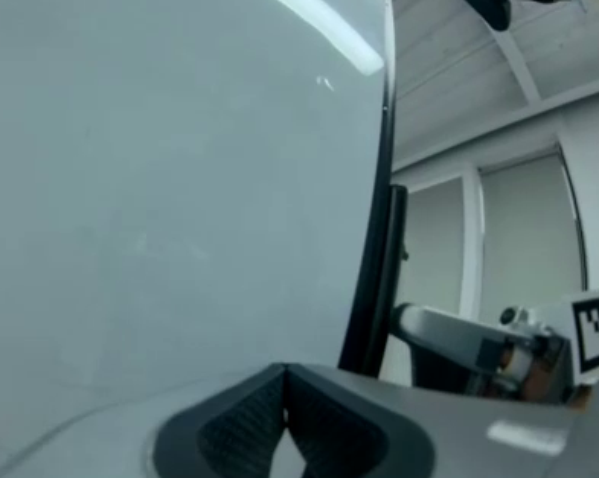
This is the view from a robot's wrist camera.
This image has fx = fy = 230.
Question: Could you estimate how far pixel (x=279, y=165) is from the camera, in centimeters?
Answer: approx. 13.6 centimeters

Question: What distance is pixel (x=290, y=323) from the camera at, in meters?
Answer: approx. 0.128 meters

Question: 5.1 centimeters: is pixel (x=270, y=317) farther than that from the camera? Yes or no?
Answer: yes

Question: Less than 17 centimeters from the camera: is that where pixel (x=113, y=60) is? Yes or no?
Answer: yes

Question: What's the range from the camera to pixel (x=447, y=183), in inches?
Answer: approx. 76.5 inches

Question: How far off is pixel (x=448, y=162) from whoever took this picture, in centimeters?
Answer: approx. 189.3 centimeters

